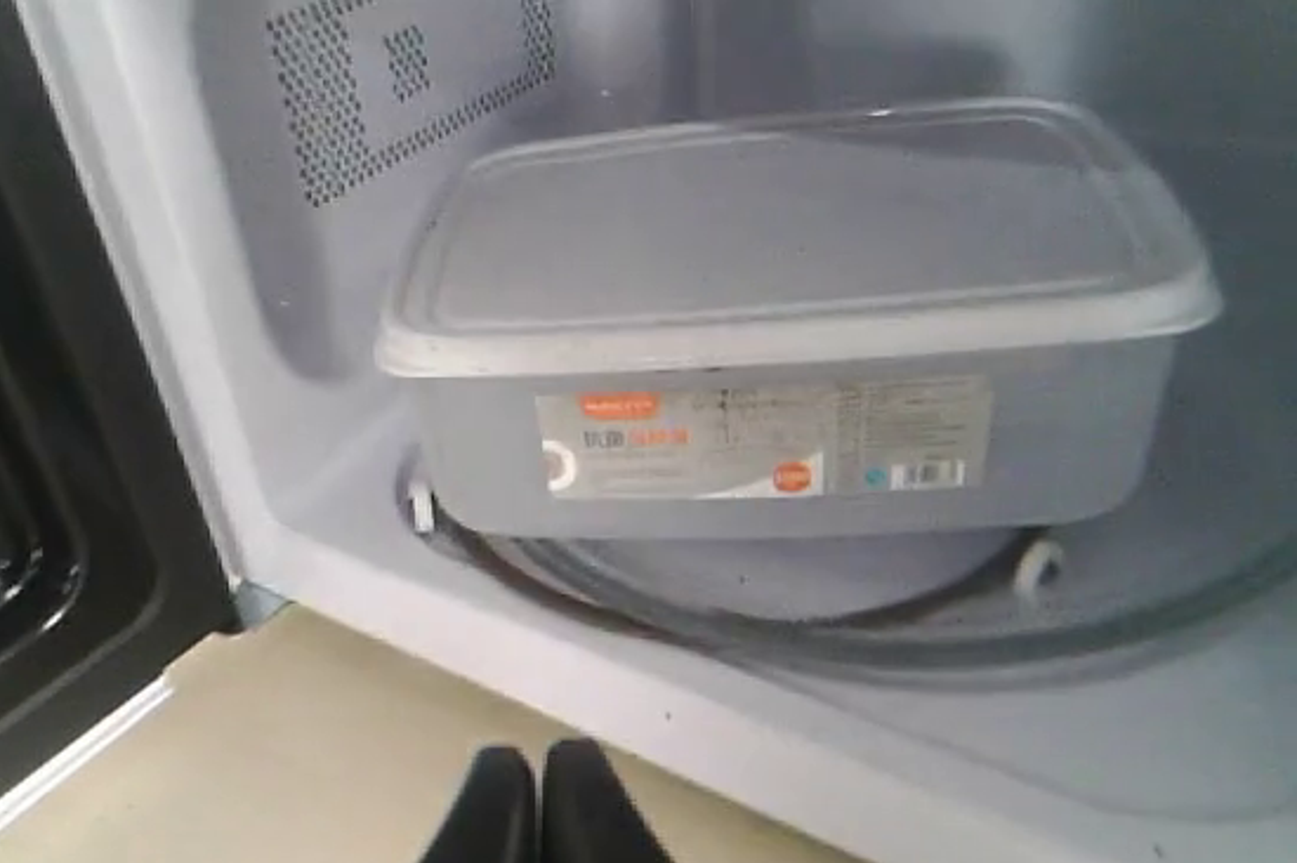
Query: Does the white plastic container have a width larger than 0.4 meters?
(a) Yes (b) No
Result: (b) No
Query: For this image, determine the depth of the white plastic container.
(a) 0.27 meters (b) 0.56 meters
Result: (a) 0.27 meters
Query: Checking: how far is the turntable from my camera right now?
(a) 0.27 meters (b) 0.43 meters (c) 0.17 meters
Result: (a) 0.27 meters
